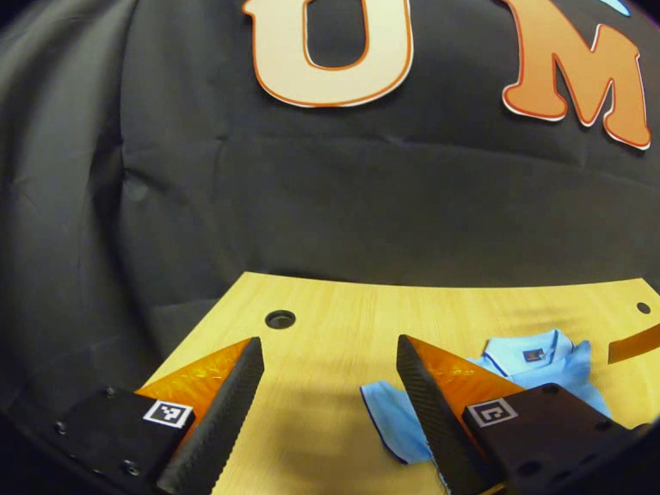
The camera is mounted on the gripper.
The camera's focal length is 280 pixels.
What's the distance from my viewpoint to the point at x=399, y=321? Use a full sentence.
The photo places the point at x=399, y=321 at a depth of 462 millimetres.
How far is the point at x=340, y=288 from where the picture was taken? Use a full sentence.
The point at x=340, y=288 is at a depth of 558 millimetres.
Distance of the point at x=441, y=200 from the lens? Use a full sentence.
The z-distance from the camera to the point at x=441, y=200 is 421 millimetres.
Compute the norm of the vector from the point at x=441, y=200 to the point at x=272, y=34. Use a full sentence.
The actual distance between the point at x=441, y=200 and the point at x=272, y=34 is close to 432 millimetres.
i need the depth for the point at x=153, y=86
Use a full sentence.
The point at x=153, y=86 sits 369 millimetres from the camera.
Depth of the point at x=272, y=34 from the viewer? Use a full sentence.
The range from the camera to the point at x=272, y=34 is 316 millimetres.
